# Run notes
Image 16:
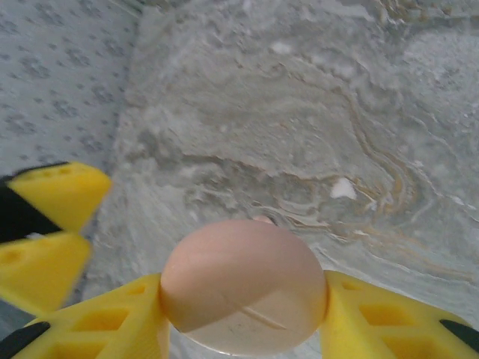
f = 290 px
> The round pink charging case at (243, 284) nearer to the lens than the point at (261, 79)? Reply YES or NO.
YES
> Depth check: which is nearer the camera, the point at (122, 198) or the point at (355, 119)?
the point at (355, 119)
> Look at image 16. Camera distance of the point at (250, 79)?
34.9 centimetres
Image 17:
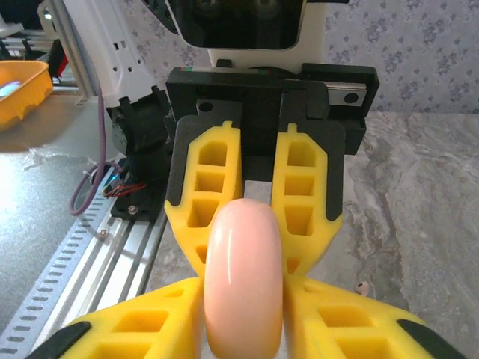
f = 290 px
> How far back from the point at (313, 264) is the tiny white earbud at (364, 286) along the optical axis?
23.5 centimetres
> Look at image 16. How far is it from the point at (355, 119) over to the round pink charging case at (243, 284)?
21.0 centimetres
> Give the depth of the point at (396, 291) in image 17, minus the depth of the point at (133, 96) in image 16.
-25.9 centimetres
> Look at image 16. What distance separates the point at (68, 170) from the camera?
19.6 centimetres
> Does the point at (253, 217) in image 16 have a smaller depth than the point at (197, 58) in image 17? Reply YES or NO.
YES
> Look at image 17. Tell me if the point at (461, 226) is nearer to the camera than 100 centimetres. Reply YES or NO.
YES
